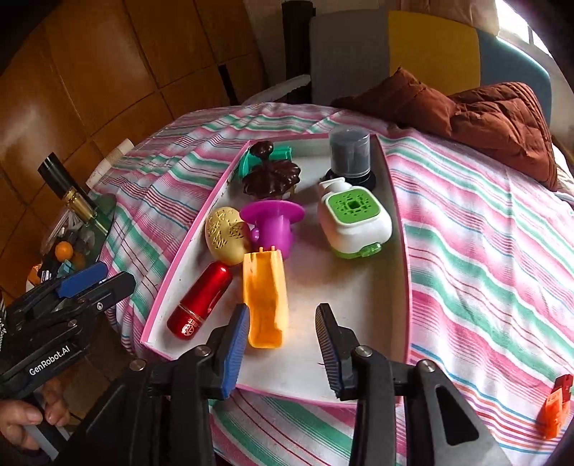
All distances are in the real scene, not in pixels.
- point-to-point distance the point at column 304, row 130–the point at column 445, row 181: 24.6 cm
- point-to-point distance the point at column 262, row 379–the point at column 381, row 334: 8.9 cm
- point-to-point distance the point at column 347, row 154–the point at column 219, row 160: 24.4 cm
- the point at column 445, row 181 vs the point at column 304, row 130 closest: The point at column 445, row 181
- camera-to-point at column 262, row 379 distance: 13.6 cm
- farther from viewpoint the point at column 219, row 160 vs the point at column 381, row 334: The point at column 219, row 160
- the point at column 347, row 154 observed depth: 19.4 cm
